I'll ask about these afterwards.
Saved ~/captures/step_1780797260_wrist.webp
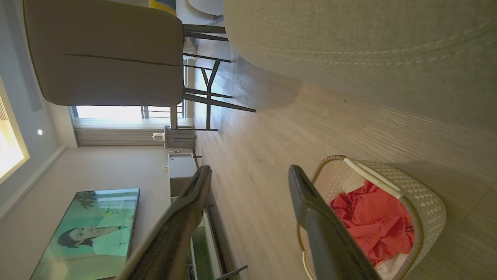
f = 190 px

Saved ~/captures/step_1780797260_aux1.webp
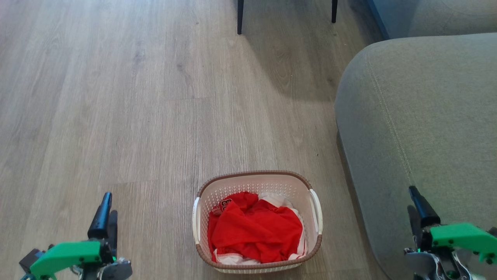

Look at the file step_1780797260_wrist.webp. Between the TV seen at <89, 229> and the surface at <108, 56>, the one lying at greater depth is the TV seen at <89, 229>.
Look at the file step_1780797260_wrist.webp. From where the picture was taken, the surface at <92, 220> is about 2.07 m away.
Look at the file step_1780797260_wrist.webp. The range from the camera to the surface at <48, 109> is 3.05 m.
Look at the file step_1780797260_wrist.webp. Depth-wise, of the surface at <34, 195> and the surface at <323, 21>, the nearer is the surface at <323, 21>.
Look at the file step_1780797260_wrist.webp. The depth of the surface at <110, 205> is 2.31 m.
